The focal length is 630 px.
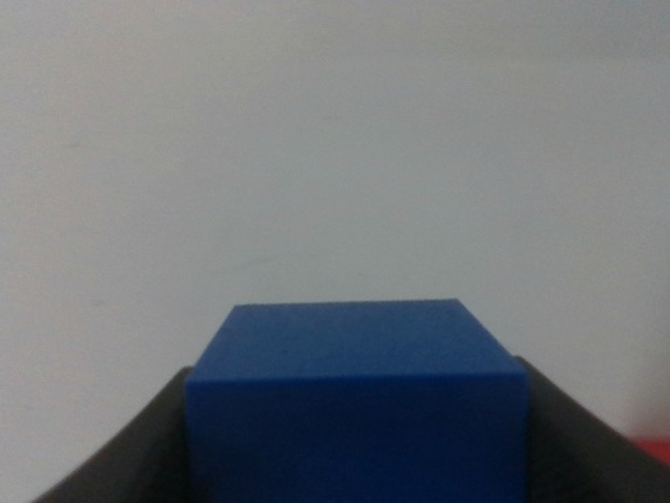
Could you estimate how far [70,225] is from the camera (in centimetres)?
27.8

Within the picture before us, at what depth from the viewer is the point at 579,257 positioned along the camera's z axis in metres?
0.278

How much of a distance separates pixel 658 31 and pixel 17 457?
13.25 inches

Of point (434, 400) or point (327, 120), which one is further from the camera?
point (327, 120)

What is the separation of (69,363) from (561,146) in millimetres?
236

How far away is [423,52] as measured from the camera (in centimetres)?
27.4

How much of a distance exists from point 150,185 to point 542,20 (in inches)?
7.25

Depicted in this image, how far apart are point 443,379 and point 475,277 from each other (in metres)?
0.183

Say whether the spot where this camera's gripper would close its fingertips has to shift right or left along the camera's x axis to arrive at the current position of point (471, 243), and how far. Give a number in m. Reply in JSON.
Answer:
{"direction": "right", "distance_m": 0.055}

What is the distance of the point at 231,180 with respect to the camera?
0.908ft

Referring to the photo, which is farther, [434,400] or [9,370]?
[9,370]

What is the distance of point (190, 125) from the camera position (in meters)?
0.276

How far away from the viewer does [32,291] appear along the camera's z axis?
28.0cm

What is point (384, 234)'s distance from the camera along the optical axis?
277 mm

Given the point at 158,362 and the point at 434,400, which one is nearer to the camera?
the point at 434,400

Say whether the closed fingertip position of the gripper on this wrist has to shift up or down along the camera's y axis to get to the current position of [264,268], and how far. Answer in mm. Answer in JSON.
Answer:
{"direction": "up", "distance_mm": 23}

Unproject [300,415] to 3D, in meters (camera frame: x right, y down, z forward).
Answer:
(-0.005, 0.026, 0.099)

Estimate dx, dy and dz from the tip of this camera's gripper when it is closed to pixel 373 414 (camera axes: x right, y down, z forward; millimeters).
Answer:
(1, -6, -20)

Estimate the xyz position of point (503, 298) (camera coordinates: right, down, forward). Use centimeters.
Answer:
(7.4, 2.1, 27.9)

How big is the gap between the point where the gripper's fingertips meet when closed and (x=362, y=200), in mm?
166

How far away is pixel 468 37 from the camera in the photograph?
0.898 ft

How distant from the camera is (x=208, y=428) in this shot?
0.100m

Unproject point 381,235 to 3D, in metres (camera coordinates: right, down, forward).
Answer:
(0.021, -0.007, 0.277)

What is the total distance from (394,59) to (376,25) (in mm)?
16

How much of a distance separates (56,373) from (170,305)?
0.059 metres
